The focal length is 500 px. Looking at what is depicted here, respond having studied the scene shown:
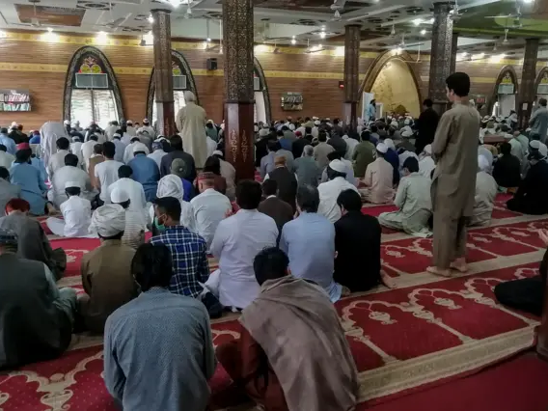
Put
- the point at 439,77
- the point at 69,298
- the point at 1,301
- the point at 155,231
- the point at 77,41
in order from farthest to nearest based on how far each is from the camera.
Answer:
1. the point at 77,41
2. the point at 439,77
3. the point at 155,231
4. the point at 69,298
5. the point at 1,301

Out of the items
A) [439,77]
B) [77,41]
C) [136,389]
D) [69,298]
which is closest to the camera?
[136,389]

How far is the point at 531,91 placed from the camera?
15.6 meters

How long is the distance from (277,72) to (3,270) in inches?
559

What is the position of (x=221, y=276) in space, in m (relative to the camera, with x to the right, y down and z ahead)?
(-0.34, 0.46, 3.19)

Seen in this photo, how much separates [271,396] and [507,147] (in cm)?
548

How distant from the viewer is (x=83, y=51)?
12902 mm

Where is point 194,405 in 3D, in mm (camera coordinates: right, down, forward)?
(-302, 760, 1884)

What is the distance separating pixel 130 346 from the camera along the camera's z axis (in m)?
1.77

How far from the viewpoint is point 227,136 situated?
6424 mm

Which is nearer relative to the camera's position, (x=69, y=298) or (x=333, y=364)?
(x=333, y=364)

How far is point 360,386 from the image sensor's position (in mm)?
2348

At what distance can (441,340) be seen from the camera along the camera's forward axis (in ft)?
9.39

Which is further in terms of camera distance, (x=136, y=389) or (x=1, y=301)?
(x=1, y=301)

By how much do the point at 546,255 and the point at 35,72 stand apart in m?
12.8

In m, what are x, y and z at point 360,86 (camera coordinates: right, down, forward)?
(3.02, -4.16, 17.32)

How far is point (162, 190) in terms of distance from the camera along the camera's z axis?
4.69 meters

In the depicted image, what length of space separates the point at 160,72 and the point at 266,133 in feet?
7.74

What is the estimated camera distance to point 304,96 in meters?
16.4

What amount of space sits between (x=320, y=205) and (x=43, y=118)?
34.9 feet

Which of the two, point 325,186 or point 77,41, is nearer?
point 325,186

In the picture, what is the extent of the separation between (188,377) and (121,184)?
3130mm

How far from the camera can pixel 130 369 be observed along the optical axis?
1.80 metres
